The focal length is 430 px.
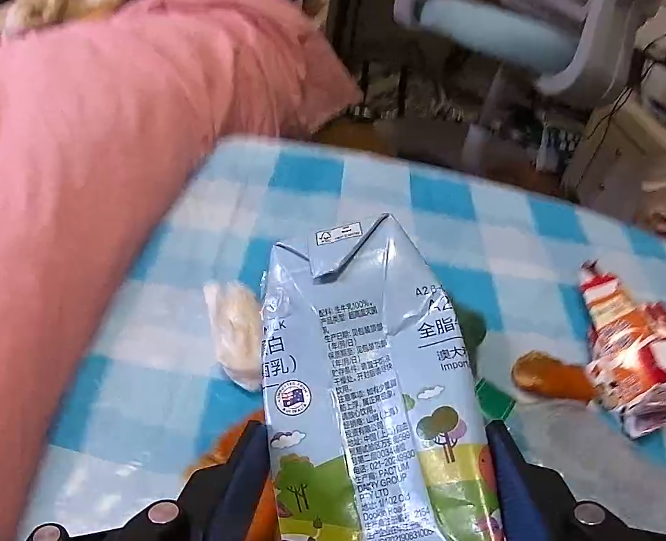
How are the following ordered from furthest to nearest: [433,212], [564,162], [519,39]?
[564,162] > [519,39] > [433,212]

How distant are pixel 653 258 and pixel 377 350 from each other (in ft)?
1.223

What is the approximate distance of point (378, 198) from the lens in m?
0.332

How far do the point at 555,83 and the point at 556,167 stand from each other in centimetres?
91.7

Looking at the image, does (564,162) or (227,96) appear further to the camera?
(564,162)

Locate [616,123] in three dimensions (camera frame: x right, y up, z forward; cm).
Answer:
(81.0, 46.3, 99.9)

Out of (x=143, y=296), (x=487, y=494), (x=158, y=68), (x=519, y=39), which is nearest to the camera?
(x=487, y=494)

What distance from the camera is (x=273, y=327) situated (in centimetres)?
13.0

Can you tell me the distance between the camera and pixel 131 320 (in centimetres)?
22.2

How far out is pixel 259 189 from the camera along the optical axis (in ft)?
1.052

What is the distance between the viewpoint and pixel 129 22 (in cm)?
45.3

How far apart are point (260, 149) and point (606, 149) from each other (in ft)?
3.739

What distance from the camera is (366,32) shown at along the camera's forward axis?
4.898 ft

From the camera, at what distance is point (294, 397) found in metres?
0.119

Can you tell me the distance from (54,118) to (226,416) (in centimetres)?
28.1

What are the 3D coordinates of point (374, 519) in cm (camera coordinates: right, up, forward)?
(1.0, -6.3, 9.5)

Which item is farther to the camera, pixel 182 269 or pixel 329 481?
pixel 182 269

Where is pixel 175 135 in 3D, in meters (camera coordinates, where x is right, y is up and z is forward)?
(-0.130, 0.113, 0.323)

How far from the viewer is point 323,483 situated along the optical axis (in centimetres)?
10.4

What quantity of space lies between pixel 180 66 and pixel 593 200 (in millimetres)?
1189

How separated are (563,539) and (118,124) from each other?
35.7 cm

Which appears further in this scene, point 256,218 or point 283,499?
point 256,218

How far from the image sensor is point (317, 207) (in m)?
0.315
